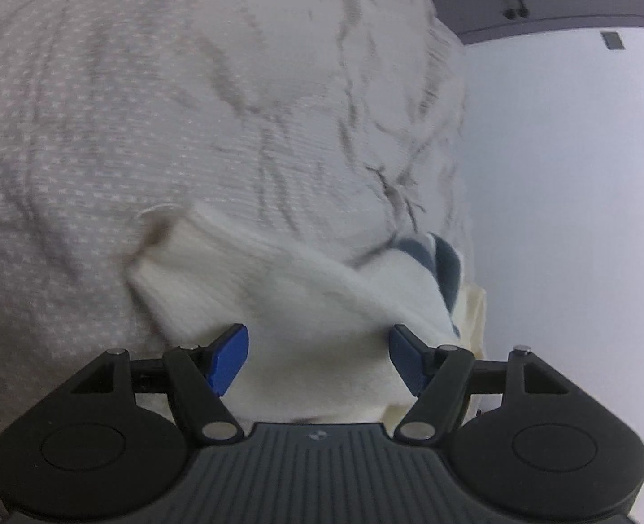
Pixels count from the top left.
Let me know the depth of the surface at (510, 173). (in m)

Its depth is about 1.129 m.

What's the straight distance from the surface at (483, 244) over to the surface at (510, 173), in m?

The distance is about 0.301 m.

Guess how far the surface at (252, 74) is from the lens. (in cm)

The surface at (252, 74) sits about 21.4 cm away.

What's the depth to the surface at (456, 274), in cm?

Roughly 46.2 cm from the viewpoint.

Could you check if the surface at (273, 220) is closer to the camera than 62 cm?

Yes

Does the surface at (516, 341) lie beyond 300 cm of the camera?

No

